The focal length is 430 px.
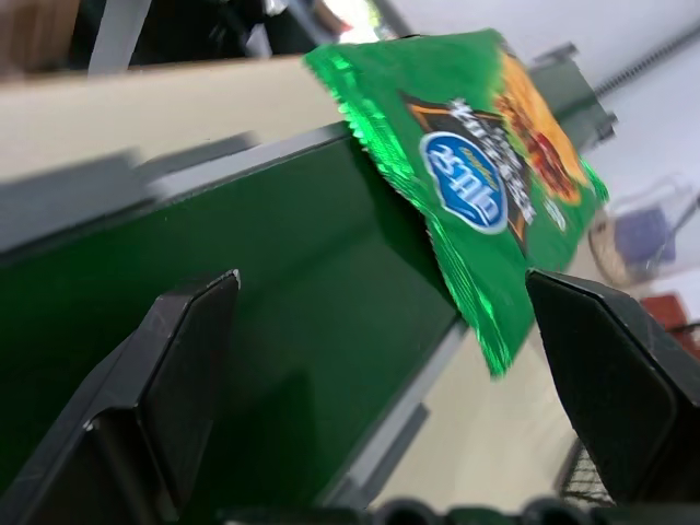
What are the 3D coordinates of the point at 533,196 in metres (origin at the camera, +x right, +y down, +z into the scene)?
(0.088, -0.033, 0.206)

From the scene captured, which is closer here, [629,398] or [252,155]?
[629,398]

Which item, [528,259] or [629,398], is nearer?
[629,398]

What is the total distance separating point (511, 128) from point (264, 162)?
13.7 cm

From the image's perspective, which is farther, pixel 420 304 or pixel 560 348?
pixel 420 304

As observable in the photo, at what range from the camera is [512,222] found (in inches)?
7.37

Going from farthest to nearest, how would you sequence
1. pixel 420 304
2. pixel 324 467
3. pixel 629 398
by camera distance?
pixel 420 304 → pixel 324 467 → pixel 629 398

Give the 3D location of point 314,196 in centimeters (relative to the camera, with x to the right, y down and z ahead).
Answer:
(-1.2, -2.4, 15.1)

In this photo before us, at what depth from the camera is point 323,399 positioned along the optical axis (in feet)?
0.395

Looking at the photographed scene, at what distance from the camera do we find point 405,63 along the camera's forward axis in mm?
188

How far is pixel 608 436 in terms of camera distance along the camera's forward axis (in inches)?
2.95

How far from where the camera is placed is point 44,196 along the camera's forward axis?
10.0cm

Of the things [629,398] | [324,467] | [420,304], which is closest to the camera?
[629,398]

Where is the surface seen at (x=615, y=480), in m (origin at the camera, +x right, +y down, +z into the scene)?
(0.045, 0.037, 0.073)

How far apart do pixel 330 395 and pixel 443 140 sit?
116mm

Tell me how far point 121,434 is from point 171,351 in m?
0.013

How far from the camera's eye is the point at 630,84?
723 millimetres

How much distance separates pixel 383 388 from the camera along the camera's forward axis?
13.5 cm

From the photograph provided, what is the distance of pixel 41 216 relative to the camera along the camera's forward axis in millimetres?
98

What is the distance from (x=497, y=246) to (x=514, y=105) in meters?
0.100

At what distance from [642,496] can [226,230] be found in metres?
0.111

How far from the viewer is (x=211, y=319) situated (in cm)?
8.2

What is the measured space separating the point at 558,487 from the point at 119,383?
0.349m
